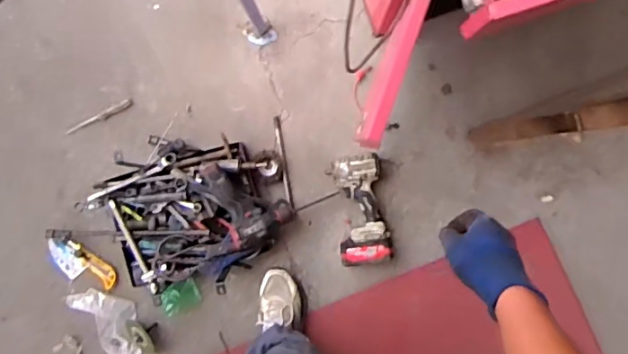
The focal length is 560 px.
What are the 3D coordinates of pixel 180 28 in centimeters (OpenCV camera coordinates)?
(-31.0, -34.4, 126.5)

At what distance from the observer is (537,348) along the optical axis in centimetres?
48.0

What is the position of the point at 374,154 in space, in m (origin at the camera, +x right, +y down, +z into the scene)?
(0.131, -0.051, 1.232)

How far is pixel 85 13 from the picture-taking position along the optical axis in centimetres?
127.3

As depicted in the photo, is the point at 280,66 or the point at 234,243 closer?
the point at 234,243

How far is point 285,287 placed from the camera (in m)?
1.20

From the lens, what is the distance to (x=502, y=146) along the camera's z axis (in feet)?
4.08

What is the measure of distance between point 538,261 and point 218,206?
687mm

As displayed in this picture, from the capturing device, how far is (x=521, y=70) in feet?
4.26

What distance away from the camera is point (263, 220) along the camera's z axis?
1.17 metres

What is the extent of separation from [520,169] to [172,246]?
0.77 metres

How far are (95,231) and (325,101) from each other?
587 millimetres

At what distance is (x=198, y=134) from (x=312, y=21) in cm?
36.4

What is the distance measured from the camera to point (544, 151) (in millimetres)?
1239

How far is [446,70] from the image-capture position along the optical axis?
1.26m

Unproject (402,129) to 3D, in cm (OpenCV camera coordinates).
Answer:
(19.9, -10.7, 127.2)

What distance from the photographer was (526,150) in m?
1.24

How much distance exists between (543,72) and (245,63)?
68.1 cm

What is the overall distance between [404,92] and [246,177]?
1.323ft
